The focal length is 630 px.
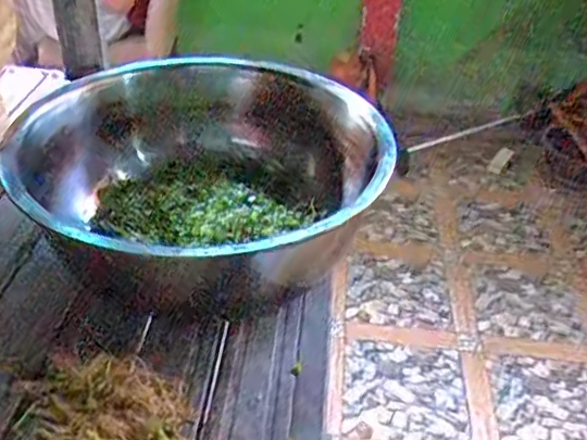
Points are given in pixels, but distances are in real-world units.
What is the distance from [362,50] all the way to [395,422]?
3.552 feet

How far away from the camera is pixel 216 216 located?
66.3 centimetres

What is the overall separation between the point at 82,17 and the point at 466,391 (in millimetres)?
1391

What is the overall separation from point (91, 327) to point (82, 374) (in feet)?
0.15

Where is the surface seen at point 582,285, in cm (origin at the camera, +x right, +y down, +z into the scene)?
(105.1, 23.7, 229.4)

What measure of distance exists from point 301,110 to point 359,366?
1189 millimetres

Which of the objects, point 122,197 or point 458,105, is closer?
point 122,197

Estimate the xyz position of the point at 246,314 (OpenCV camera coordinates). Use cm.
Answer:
(-4.5, 9.0, 59.5)

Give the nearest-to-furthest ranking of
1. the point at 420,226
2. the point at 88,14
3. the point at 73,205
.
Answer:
the point at 73,205 < the point at 88,14 < the point at 420,226

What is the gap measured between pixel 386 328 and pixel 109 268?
1428 millimetres

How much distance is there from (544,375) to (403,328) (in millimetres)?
430

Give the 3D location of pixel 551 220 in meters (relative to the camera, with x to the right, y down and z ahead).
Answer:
(1.092, 0.000, 2.658)

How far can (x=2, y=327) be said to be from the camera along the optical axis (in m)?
0.59

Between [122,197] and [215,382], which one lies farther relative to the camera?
[122,197]

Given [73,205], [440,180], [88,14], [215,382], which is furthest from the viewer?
[440,180]

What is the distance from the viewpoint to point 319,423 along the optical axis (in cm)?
55.1

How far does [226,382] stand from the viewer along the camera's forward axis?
0.56 m

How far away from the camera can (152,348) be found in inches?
22.13

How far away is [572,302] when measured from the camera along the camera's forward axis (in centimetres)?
220.7

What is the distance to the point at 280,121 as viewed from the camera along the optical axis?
0.74 m

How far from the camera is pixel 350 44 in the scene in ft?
6.45

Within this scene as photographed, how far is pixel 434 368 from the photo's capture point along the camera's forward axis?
5.936 ft

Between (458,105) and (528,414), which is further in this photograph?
(458,105)
